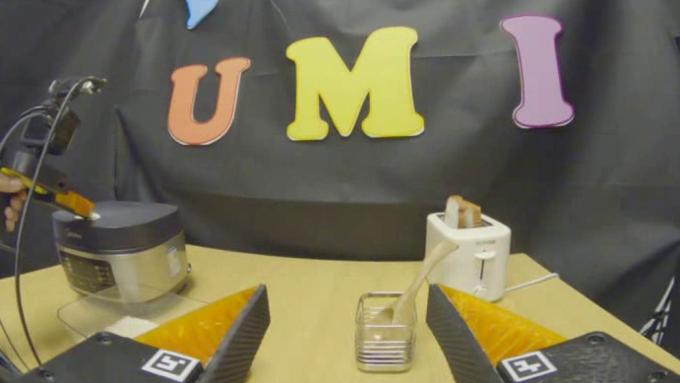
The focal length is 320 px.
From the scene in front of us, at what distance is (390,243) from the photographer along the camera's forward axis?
0.782m

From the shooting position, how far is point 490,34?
1.996 feet

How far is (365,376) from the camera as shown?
336 millimetres

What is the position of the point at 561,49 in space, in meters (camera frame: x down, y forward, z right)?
(-0.358, 0.541, 0.506)

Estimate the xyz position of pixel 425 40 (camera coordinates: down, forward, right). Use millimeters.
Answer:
(-403, 671, 204)

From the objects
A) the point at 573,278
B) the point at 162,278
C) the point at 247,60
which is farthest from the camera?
the point at 247,60

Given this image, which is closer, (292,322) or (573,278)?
(292,322)

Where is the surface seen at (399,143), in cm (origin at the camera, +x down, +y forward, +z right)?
(-12.5, 72.2, 13.5)

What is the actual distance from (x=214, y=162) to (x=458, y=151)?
0.666 meters

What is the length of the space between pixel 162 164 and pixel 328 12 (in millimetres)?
746

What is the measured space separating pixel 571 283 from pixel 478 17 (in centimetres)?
77.5

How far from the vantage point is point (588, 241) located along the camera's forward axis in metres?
0.598

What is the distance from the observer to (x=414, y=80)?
2.264 feet

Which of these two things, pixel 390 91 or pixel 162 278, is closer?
pixel 162 278

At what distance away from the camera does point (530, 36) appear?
562mm

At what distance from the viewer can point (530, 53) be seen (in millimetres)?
569

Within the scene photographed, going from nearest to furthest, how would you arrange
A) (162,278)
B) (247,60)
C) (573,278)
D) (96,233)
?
1. (96,233)
2. (162,278)
3. (573,278)
4. (247,60)

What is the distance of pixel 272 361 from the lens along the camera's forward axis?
37.3 centimetres

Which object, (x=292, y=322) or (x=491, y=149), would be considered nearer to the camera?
(x=292, y=322)

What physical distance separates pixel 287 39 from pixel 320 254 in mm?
672

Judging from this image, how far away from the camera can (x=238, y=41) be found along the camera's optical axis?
860 mm

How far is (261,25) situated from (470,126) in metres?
0.685

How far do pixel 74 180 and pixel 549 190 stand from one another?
1.477m
